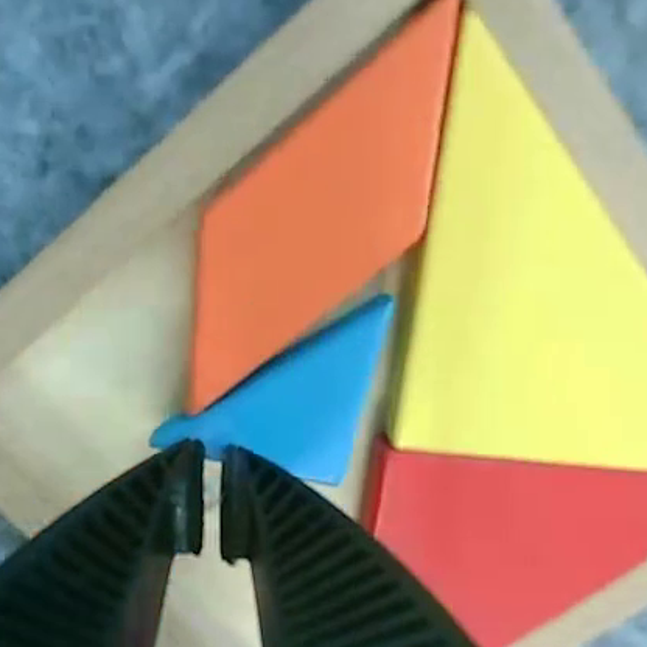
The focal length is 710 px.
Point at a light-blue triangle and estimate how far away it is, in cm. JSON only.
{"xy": [296, 414], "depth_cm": 13.5}
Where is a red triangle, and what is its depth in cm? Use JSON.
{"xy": [510, 540], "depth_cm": 14.4}
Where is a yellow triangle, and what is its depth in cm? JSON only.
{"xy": [548, 353], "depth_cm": 13.1}
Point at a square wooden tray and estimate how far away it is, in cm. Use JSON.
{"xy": [39, 400], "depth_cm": 13.5}
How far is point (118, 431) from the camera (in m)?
0.14
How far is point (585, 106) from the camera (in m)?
0.12
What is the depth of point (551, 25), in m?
0.12
